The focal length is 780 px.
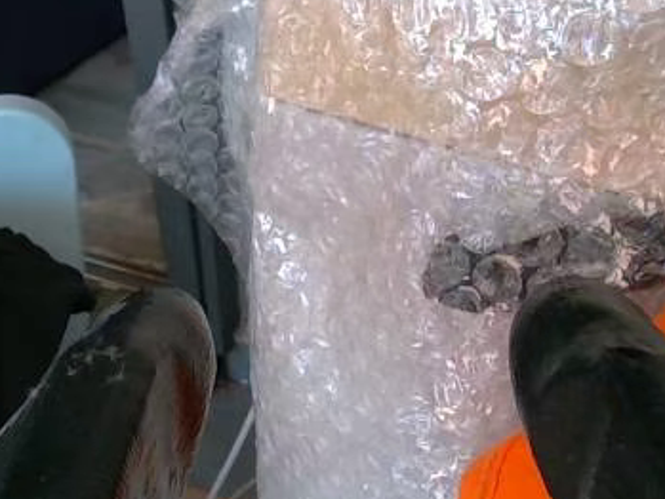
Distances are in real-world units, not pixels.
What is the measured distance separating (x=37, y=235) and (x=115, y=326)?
1.329 feet

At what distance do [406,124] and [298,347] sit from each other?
0.252 feet

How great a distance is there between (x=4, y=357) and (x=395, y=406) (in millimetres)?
206

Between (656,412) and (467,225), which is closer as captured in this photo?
(656,412)

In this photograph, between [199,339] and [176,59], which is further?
[176,59]

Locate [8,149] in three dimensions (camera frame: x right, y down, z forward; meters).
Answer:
(-0.185, -0.057, 0.435)

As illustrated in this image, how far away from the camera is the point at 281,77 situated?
7.19 inches

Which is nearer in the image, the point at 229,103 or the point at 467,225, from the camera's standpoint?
the point at 467,225

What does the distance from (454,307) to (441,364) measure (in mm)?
17

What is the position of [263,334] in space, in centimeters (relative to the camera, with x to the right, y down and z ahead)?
(-2.0, 2.5, 22.5)

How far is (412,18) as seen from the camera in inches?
6.32

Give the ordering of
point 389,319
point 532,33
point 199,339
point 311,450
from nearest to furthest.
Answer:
point 199,339
point 532,33
point 389,319
point 311,450

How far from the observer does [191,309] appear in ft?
0.354

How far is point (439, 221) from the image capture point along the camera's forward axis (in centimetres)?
17.2

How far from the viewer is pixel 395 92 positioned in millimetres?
168

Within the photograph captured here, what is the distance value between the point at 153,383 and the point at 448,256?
108 mm

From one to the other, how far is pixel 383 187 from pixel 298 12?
44 millimetres

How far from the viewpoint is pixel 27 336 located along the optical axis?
13.37 inches

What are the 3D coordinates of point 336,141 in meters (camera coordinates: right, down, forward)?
(0.001, -0.025, 0.181)

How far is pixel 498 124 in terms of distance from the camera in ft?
0.521

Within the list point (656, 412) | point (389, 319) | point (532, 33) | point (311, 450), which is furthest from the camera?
point (311, 450)

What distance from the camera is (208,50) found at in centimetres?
20.0

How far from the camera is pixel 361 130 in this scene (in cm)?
17.6
